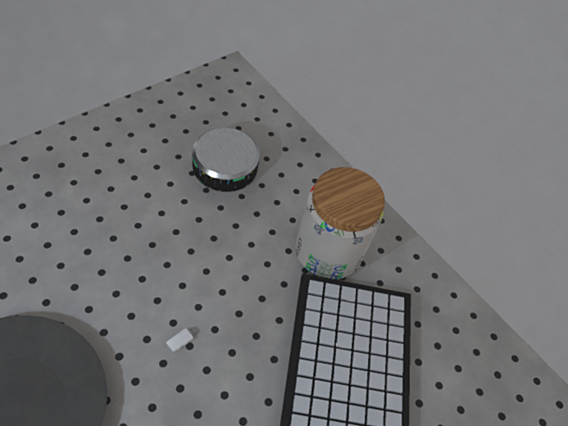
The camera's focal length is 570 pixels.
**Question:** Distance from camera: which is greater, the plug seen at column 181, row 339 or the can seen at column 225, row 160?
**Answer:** The can.

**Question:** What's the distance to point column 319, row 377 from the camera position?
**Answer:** Approx. 59.2 cm.

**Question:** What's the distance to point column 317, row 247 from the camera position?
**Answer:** Approx. 62.9 cm.

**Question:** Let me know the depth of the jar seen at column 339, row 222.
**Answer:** Approx. 58.2 cm.

